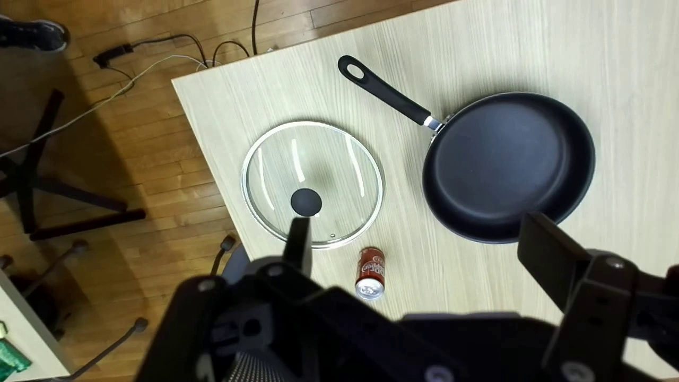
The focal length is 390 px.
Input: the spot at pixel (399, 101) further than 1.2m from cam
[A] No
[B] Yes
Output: [A]
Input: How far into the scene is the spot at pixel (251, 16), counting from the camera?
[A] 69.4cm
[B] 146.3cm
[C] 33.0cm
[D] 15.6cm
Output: [B]
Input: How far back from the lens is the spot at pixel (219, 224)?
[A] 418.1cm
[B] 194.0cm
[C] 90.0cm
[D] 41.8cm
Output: [B]
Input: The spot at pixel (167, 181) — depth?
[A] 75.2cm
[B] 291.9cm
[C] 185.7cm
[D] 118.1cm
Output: [C]
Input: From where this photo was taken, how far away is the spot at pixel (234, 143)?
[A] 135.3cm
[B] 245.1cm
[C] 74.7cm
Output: [C]
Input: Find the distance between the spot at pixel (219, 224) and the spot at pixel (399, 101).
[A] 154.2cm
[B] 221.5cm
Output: [A]
